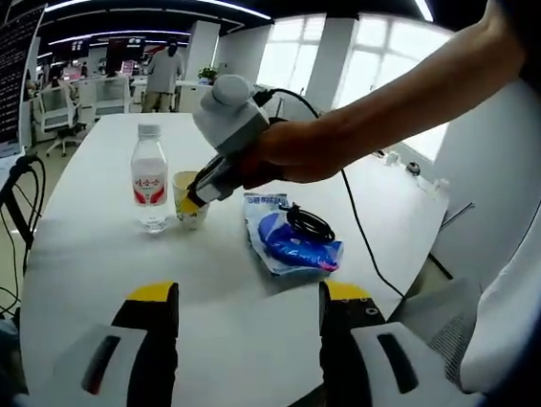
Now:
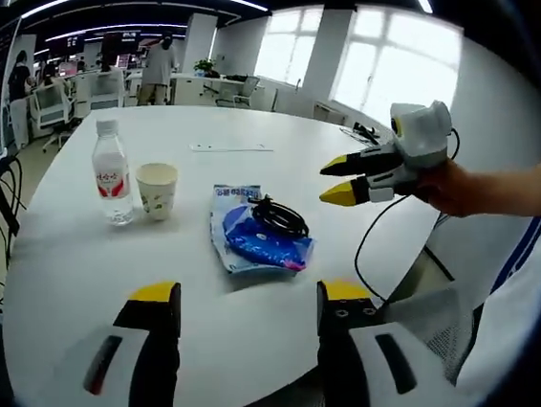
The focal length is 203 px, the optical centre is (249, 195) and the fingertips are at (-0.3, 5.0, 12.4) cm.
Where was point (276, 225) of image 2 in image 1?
[308, 230]
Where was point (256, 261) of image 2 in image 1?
[295, 264]
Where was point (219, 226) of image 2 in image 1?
[255, 232]
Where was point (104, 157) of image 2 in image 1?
[143, 162]
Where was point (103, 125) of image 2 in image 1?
[145, 129]
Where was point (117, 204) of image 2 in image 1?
[153, 211]
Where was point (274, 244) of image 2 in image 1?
[308, 248]
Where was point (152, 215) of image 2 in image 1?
[186, 223]
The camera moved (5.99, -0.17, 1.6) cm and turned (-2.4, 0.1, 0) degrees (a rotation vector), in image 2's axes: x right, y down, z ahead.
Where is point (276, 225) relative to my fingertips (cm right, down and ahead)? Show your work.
Match in image 1: (308, 230)
Lens distortion: too large to triangulate
Depth ≈ 33.6 cm
Right of the camera ≈ 4.7 cm
Down from the camera ≈ 5.0 cm
From the fingertips = (right, down, depth) − fingertips = (4.7, 5.0, 33.6) − (-0.3, 5.0, 12.4) = (5.0, 0.0, 21.2) cm
Is that point where the fingertips would close? no
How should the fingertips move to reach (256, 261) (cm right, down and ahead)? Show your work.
Match in image 1: (295, 264)
Lens distortion: too large to triangulate
Depth ≈ 28.7 cm
Right of the camera ≈ 1.1 cm
Down from the camera ≈ 9.7 cm
From the fingertips = (right, down, depth) − fingertips = (1.1, 9.7, 28.7) − (-0.3, 5.0, 12.4) = (1.4, 4.7, 16.3) cm
Is that point where the fingertips would close? no
